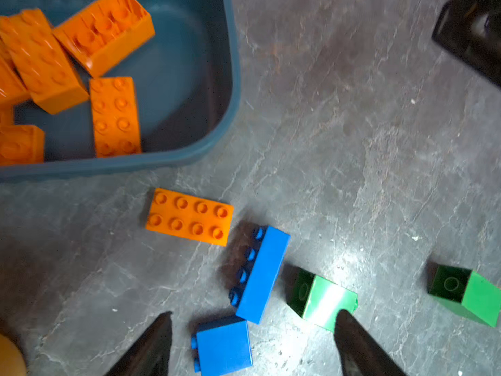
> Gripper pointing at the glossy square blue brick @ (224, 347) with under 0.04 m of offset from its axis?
no
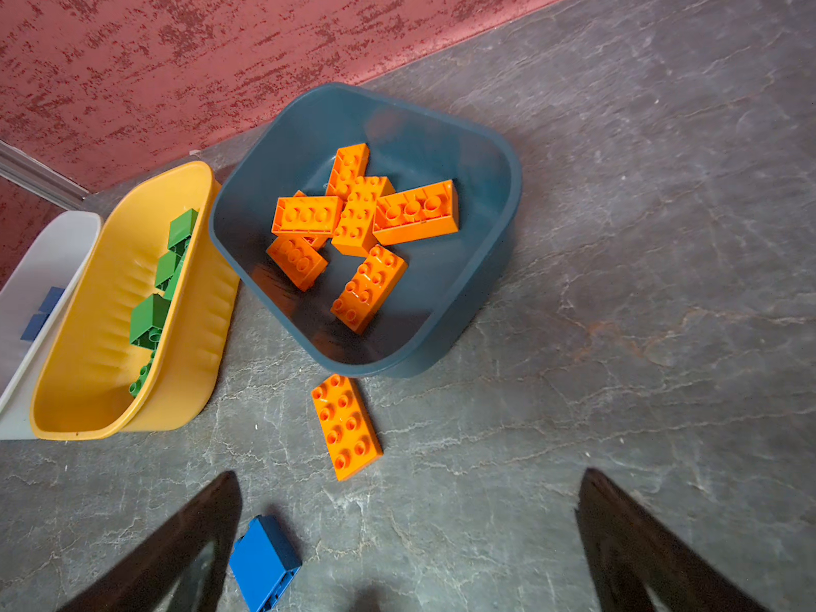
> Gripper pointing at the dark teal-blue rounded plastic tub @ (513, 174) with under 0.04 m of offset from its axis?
no
